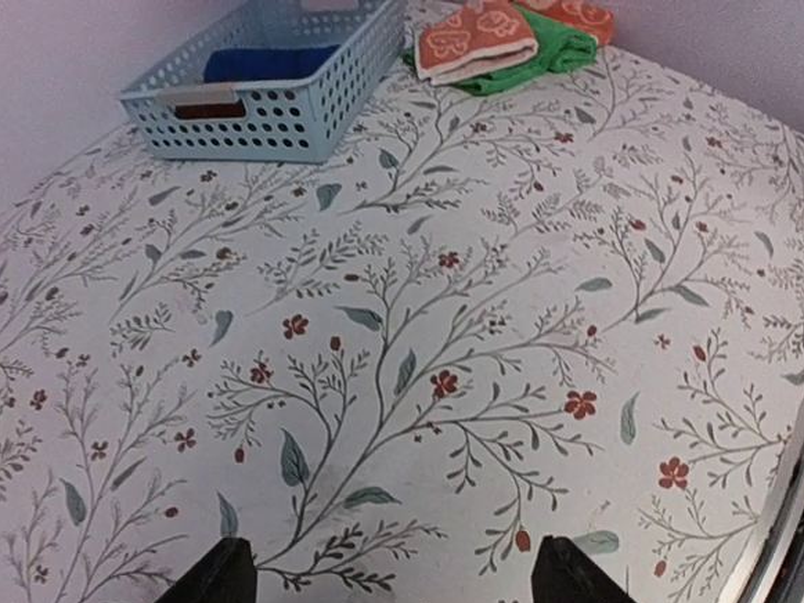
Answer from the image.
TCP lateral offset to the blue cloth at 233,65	0.154m to the left
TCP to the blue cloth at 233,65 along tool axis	0.394m
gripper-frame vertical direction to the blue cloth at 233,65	up
